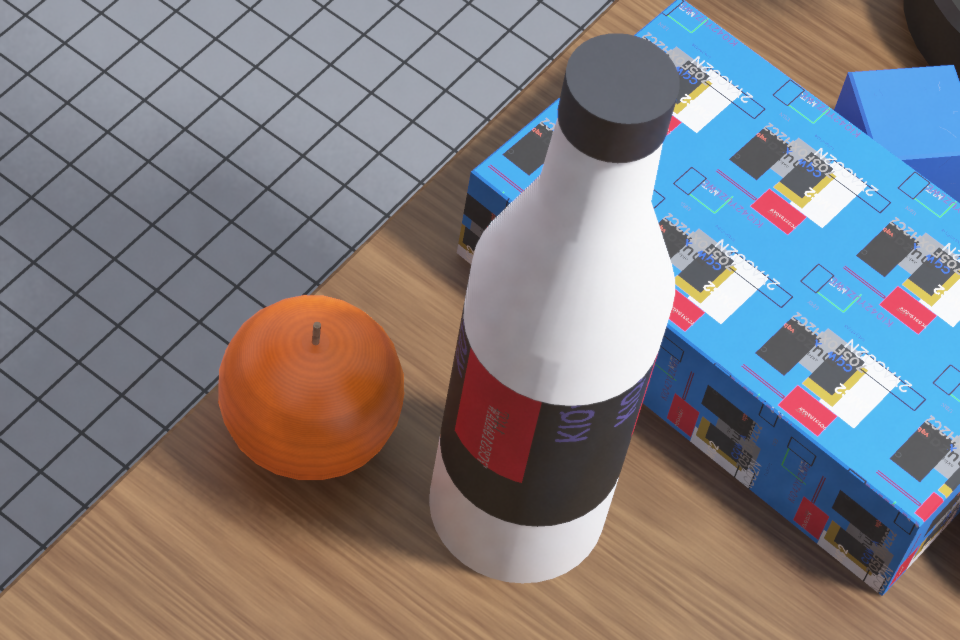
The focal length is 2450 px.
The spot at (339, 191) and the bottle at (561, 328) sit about 0.976 meters from each other.
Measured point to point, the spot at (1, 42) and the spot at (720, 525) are 0.989 meters apart.
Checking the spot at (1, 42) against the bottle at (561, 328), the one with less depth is the bottle at (561, 328).
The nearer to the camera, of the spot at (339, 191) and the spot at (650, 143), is the spot at (650, 143).
